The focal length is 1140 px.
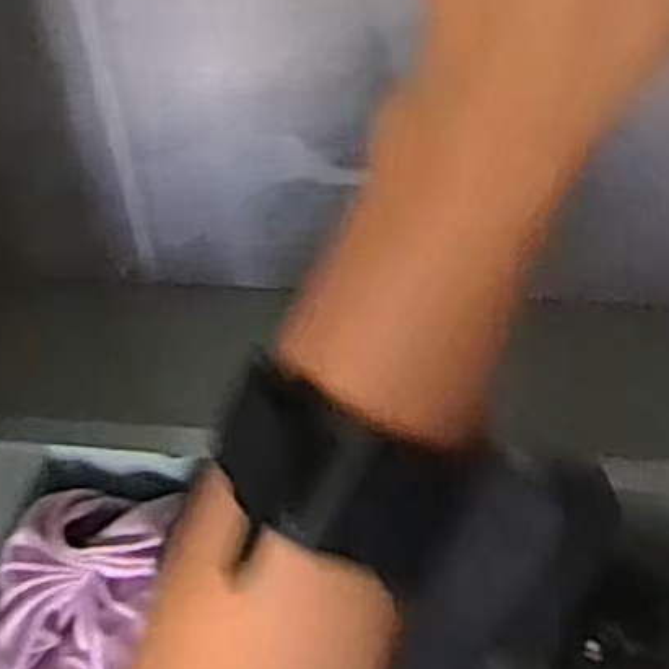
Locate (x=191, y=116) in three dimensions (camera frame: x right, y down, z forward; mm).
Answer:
(-64, -97, 522)

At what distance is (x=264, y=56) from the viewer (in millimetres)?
493

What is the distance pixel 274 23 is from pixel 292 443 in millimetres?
267

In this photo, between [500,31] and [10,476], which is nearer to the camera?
[500,31]

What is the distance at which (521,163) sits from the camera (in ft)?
0.82

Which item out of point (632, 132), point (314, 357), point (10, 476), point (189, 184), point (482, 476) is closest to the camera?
point (482, 476)

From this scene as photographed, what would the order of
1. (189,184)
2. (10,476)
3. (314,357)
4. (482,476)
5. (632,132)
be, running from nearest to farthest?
(482,476) < (314,357) < (632,132) < (189,184) < (10,476)

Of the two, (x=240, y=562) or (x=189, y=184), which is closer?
(x=240, y=562)

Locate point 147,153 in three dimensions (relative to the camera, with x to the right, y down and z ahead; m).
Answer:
(-0.086, -0.083, 0.540)

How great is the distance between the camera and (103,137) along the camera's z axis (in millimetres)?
543

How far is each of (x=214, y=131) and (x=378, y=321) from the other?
0.28 meters

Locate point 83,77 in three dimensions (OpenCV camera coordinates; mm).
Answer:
(-112, -115, 528)

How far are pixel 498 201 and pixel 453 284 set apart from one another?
2.1 cm

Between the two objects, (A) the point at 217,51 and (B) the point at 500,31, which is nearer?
(B) the point at 500,31

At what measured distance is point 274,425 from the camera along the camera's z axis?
264 millimetres

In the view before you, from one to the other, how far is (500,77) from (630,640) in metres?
0.37

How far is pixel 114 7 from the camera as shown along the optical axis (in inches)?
19.74

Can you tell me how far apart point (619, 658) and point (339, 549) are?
32.5 cm

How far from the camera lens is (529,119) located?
248 millimetres

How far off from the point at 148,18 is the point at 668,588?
355 mm

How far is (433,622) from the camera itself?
0.25 metres

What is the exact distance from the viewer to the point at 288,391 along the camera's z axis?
263 mm

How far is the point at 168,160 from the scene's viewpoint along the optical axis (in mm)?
539
